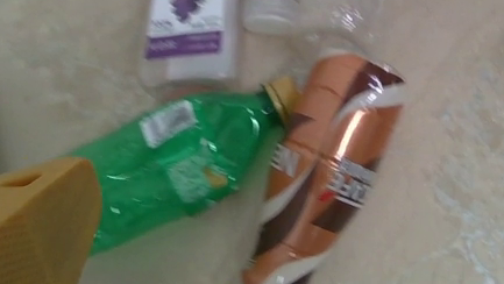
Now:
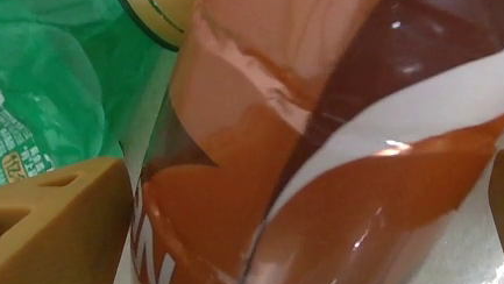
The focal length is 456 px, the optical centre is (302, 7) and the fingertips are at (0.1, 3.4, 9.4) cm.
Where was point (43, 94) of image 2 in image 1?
[225, 140]
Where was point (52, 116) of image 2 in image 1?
[226, 151]
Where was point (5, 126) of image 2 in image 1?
[203, 155]
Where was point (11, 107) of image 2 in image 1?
[208, 146]
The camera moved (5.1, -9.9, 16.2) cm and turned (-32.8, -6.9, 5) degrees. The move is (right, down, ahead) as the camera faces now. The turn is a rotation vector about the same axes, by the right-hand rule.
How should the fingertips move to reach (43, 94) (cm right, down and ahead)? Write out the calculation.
In image 1: (225, 140)
Lens distortion: small
Without the rotation = (225, 140) rotated by (32.8, 6.9, -5) degrees = (282, -125)
Shift in x = 282 - 43 = 239 px
Pixels from centre = 282 - 302 = -20 px
Depth = (focal length · move right - pixels from centre · move ahead) / shift = (456 · 5.1 - (-20) · 16.2) / 239 = (2325.6 - (-324)) / 239 = 2649.6 / 239 = 11.1 cm
Right of the camera = (x - centre x) · depth / focal length = (43 - 302) · 11.1 / 456 = -6.3 cm
Down from the camera = (y - centre y) · depth / focal length = (94 - 7) · 11.1 / 456 = 2.1 cm
Offset = (right, down, depth) - fingertips = (-6.3, 2.1, 11.1) - (0.1, 3.4, 9.4) = (-6.4, -1.3, 1.7) cm
Would closing now pinch that exact spot? no
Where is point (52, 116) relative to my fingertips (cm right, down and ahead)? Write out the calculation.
In image 1: (226, 151)
Lens distortion: small
Without the rotation = (226, 151) rotated by (32.8, 6.9, -5) degrees = (285, -114)
Shift in x = 285 - 52 = 233 px
Pixels from centre = 285 - 302 = -17 px
Depth = (focal length · move right - pixels from centre · move ahead) / shift = (456 · 5.1 - (-17) · 16.2) / 233 = (2325.6 - (-275.4)) / 233 = 2601 / 233 = 11.2 cm
Right of the camera = (x - centre x) · depth / focal length = (52 - 302) · 11.2 / 456 = -6.1 cm
Down from the camera = (y - centre y) · depth / focal length = (116 - 7) · 11.2 / 456 = 2.7 cm
Offset = (right, down, depth) - fingertips = (-6.1, 2.7, 11.2) - (0.1, 3.4, 9.4) = (-6.2, -0.7, 1.8) cm
Would closing now pinch that exact spot? no
